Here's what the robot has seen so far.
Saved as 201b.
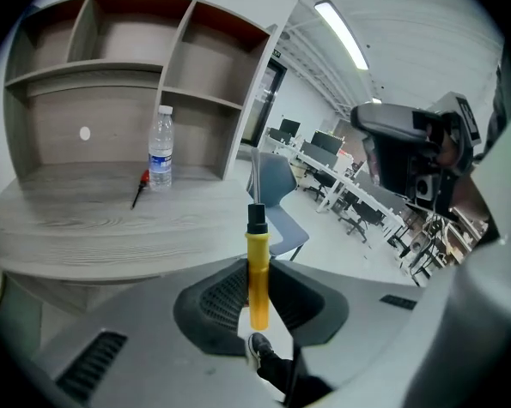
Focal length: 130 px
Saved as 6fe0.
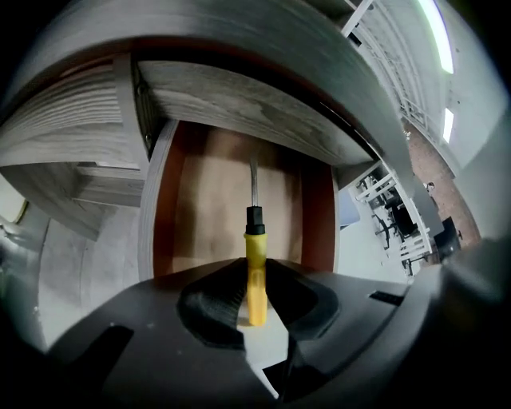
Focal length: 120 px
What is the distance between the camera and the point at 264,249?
Somewhere near 10.4cm.
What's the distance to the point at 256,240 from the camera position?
10.1cm or so.
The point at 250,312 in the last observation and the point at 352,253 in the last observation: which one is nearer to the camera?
The point at 250,312 in the last observation is nearer.
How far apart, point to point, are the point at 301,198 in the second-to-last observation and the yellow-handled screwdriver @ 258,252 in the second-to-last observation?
It comes to 249.0cm.
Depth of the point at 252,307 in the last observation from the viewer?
Estimated at 9.9cm.
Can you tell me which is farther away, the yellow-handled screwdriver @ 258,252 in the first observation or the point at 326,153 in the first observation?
the point at 326,153 in the first observation
